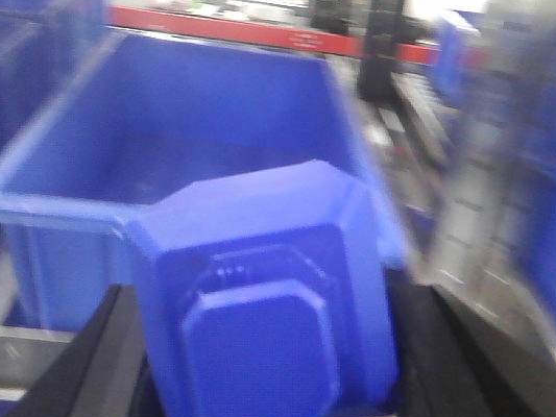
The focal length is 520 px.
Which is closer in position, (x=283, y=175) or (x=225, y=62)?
(x=283, y=175)

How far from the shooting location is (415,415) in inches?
3.37

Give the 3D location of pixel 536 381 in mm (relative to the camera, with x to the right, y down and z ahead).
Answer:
(37, 25, 78)

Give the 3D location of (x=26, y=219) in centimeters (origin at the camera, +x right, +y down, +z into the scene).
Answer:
(-20.1, 0.8, 42.1)

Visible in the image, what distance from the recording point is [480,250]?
60.6 centimetres

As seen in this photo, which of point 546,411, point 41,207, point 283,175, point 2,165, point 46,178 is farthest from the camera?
point 46,178

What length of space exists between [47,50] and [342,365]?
789 millimetres

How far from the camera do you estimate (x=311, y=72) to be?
0.821 m

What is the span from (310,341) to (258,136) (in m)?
0.815

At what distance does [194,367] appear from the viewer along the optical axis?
8.7 cm

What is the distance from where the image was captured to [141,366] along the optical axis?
88mm

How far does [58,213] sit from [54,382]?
14.38 inches

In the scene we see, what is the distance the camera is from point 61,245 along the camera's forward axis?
1.461ft

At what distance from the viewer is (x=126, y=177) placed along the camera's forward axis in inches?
29.91

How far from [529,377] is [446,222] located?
1.784ft

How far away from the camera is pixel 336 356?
0.295ft

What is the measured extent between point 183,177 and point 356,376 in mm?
714

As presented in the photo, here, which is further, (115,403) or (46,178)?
(46,178)

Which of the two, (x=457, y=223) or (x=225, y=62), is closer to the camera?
(x=457, y=223)

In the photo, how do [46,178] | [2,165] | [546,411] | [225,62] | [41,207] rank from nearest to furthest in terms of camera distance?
[546,411] → [41,207] → [2,165] → [46,178] → [225,62]

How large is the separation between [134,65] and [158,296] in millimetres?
803

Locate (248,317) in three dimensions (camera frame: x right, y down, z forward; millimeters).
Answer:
(-5, 17, 84)

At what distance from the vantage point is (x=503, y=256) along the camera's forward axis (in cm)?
62.8
